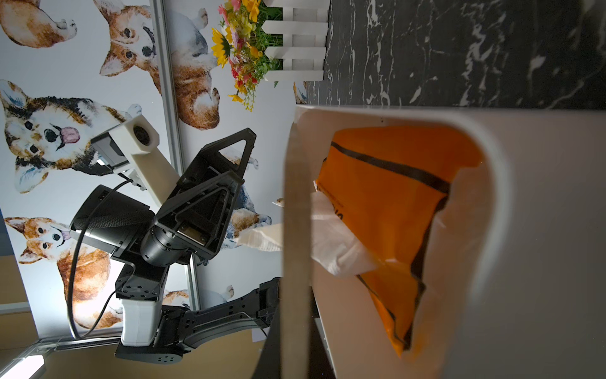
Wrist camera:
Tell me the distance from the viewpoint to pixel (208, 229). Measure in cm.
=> 22.4 centimetres
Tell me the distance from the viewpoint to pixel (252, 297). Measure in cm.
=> 45.6 centimetres
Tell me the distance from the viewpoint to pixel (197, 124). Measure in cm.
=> 67.5 centimetres
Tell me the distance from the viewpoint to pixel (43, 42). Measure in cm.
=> 60.3 centimetres
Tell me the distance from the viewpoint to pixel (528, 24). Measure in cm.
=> 10.0 centimetres
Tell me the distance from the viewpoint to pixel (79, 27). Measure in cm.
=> 60.6 centimetres
